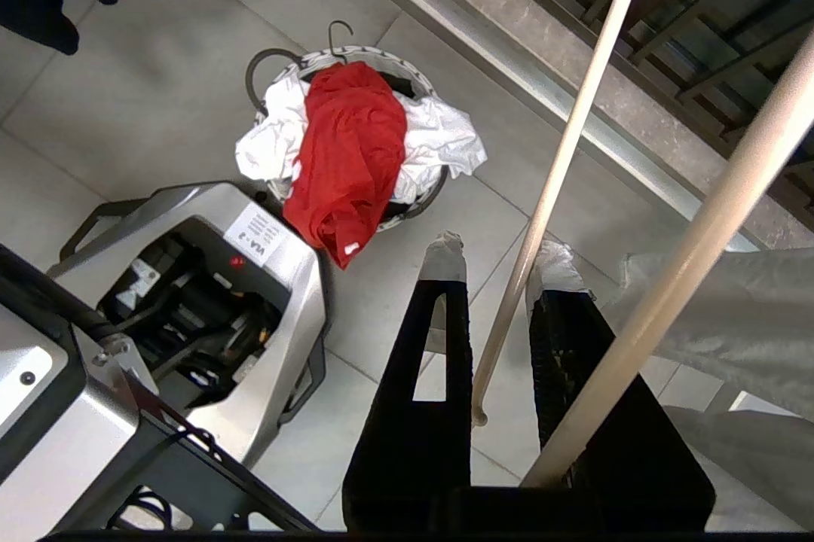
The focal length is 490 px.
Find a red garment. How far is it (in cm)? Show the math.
Location: (353, 144)
Edges: (330, 252), (367, 65)
Size in pixels = √((367 − 330)² + (252 − 65)²) = 191 px
True size ≈ 38.4 cm
Distance = focal length × true size ÷ size in pixels = 490 × 38.4 ÷ 191 = 98.5 cm
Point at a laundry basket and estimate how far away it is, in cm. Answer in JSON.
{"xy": [396, 70], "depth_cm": 101.4}
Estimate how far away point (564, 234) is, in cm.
143.1
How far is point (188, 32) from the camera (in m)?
1.266
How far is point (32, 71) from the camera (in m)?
1.246
